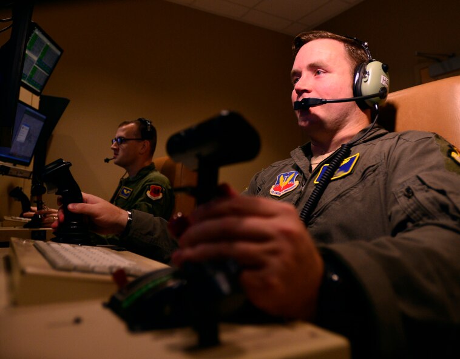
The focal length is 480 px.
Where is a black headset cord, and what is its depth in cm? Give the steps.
Location: (331, 172)
Endpoints: (300, 218), (378, 104)
Size in pixels = √((378 - 300)² + (218 - 104)²) = 138 px
Actual size ≈ 30.6 cm
Distance = focal length · actual size / size in pixels = 480 · 30.6 / 138 = 106.4 cm
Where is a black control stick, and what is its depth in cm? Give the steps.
Location: (68, 196)
Endpoints: (56, 160), (77, 243)
Size in pixels = √((77 - 56)² + (243 - 160)²) = 86 px
Actual size ≈ 20.1 cm
Distance = focal length · actual size / size in pixels = 480 · 20.1 / 86 = 112.2 cm
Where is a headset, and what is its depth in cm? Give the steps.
Location: (361, 85)
Endpoints: (295, 109), (387, 70)
Size in pixels = √((387 - 295)² + (109 - 70)²) = 100 px
Actual size ≈ 25.2 cm
Distance = focal length · actual size / size in pixels = 480 · 25.2 / 100 = 121.0 cm
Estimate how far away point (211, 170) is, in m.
0.615
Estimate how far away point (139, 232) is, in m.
1.217
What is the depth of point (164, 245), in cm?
124.5
